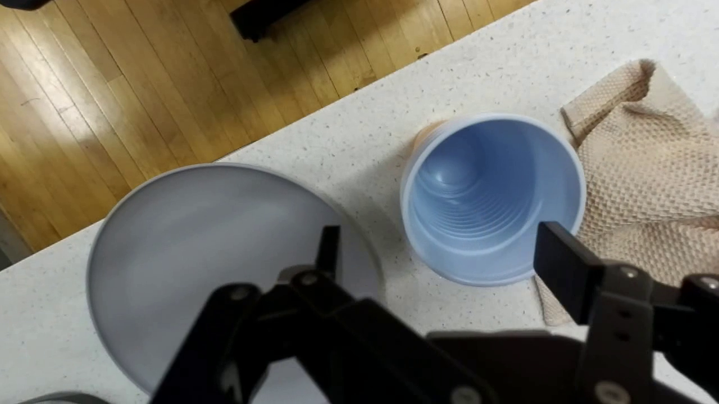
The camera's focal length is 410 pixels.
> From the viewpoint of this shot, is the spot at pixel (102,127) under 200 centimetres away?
Yes.
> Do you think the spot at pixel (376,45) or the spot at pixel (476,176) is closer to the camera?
The spot at pixel (476,176).
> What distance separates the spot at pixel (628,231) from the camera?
31.9 centimetres.
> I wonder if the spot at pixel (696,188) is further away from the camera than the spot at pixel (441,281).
No.
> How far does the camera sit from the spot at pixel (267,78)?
105.7 centimetres.
